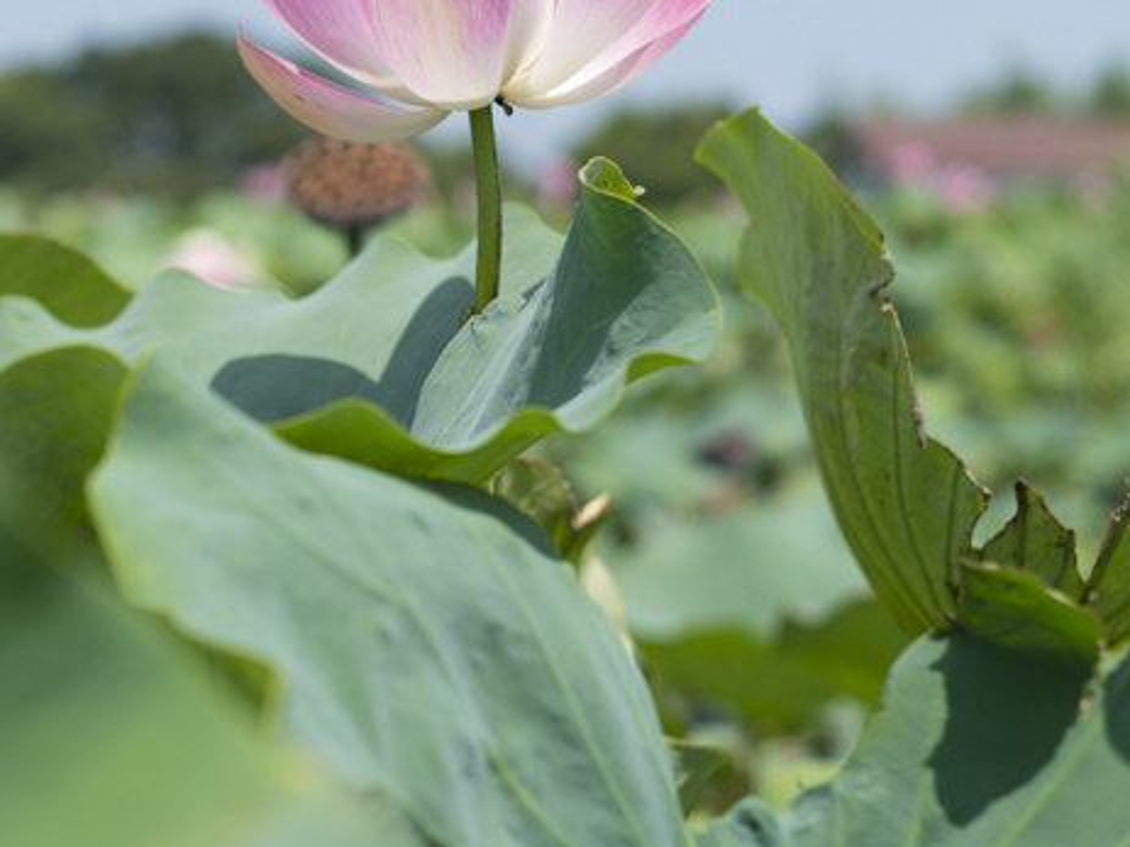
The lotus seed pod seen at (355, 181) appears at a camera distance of 154.1 centimetres.
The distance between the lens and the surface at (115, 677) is 47.4 centimetres.
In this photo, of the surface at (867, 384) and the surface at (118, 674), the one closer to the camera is the surface at (118, 674).
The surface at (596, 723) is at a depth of 71.1 centimetres.
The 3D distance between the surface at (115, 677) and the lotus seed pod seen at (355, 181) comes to 107.9 centimetres.
